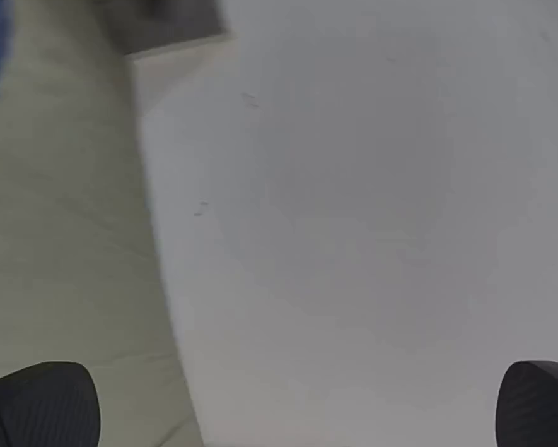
Q1. How far away from the viewer does point x=319, y=271 sit?
1: 74 cm
2: 114 cm
A1. 2

Q2. Is the separation between point x=526, y=228 and the camera under 50 cm?
1: No
2: Yes
A2. 1

Q3. What depth does the camera see point x=91, y=45 at?
1: 67 cm
2: 132 cm
A3. 1

Q4. the depth at point x=251, y=323?
1: 112 cm
2: 64 cm
A4. 1

Q5. Point x=408, y=370 is how far from the camera?
1: 112 cm
2: 76 cm
A5. 1

Q6. From where this photo was taken, how far away is point x=203, y=430?
1: 108 cm
2: 68 cm
A6. 1

Q7. Find the distance between point x=355, y=46 and the camera.
1: 47 cm
2: 75 cm
3: 191 cm
4: 120 cm
A7. 4

